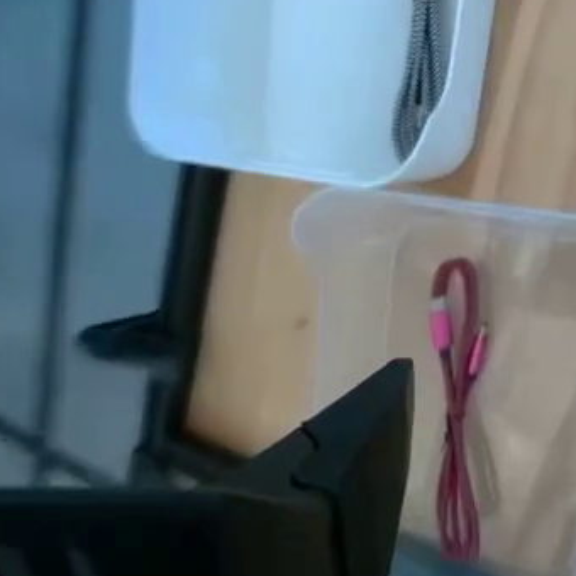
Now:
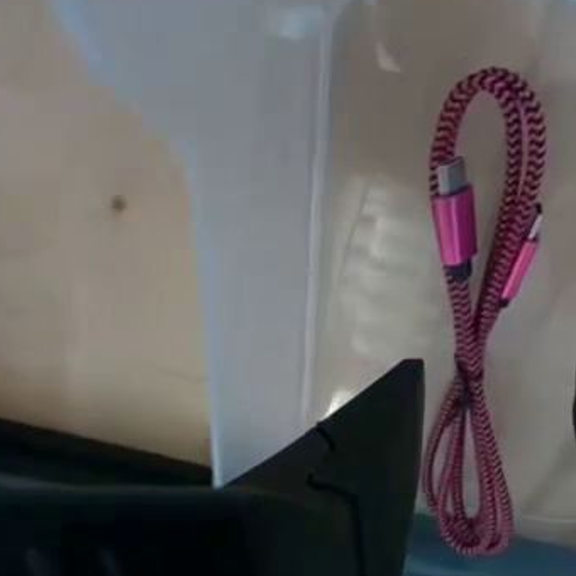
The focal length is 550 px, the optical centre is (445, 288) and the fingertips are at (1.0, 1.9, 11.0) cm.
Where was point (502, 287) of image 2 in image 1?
[469, 365]
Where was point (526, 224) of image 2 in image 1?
[477, 328]
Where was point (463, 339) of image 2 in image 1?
[452, 399]
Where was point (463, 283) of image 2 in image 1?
[447, 361]
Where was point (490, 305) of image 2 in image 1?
[467, 379]
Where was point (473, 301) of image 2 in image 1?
[456, 375]
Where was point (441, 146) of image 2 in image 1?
[436, 289]
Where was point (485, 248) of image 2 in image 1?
[458, 343]
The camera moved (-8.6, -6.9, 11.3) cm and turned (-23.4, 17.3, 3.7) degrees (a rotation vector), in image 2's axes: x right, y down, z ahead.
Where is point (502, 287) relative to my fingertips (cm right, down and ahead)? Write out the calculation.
Match in image 1: (469, 365)
Lens distortion: small
Corrected for the turn = (469, 365) rotated by (23.4, -17.3, -3.7) degrees = (293, 137)
Disparity in x = 293 - 502 = -209 px
Pixels from centre = 293 - 445 = -152 px
Depth = (focal length * move right - pixels from centre * move ahead) / disparity = (550 * (-8.6) - (-152) * 11.3) / (-209) = (-4730 - (-1717.6)) / (-209) = -3012.4 / (-209) = 14.4 cm
Right of the camera = (x - centre x) * depth / focal length = (502 - 445) * 14.4 / 550 = 1.5 cm
Down from the camera = (y - centre y) * depth / focal length = (287 - 288) * 14.4 / 550 = 0.0 cm
Offset = (right, down, depth) - fingertips = (1.5, 0.0, 14.4) - (1.0, 1.9, 11.0) = (0.5, -1.9, 3.4) cm
Between the fingers? no
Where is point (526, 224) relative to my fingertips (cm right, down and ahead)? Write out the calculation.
Match in image 1: (477, 328)
Lens distortion: small
Corrected for the turn = (477, 328) rotated by (23.4, -17.3, -3.7) degrees = (298, 95)
Disparity in x = 298 - 526 = -228 px
Pixels from centre = 298 - 445 = -147 px
Depth = (focal length * move right - pixels from centre * move ahead) / disparity = (550 * (-8.6) - (-147) * 11.3) / (-228) = (-4730 - (-1661.1)) / (-228) = -3068.9 / (-228) = 13.5 cm
Right of the camera = (x - centre x) * depth / focal length = (526 - 445) * 13.5 / 550 = 2.0 cm
Down from the camera = (y - centre y) * depth / focal length = (224 - 288) * 13.5 / 550 = -1.6 cm
Offset = (right, down, depth) - fingertips = (2.0, -1.6, 13.5) - (1.0, 1.9, 11.0) = (1.0, -3.5, 2.5) cm
Between the fingers? no
